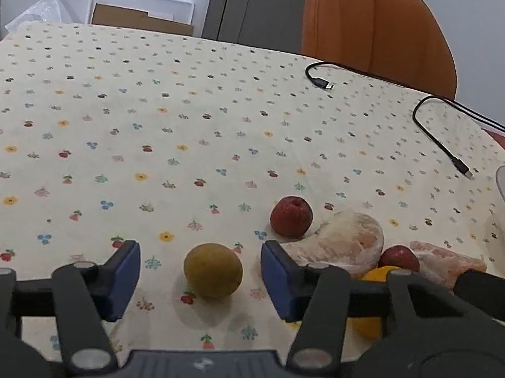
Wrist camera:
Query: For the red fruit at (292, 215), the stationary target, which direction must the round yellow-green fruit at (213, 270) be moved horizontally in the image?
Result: Right
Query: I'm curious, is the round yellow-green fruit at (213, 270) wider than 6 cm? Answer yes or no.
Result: No
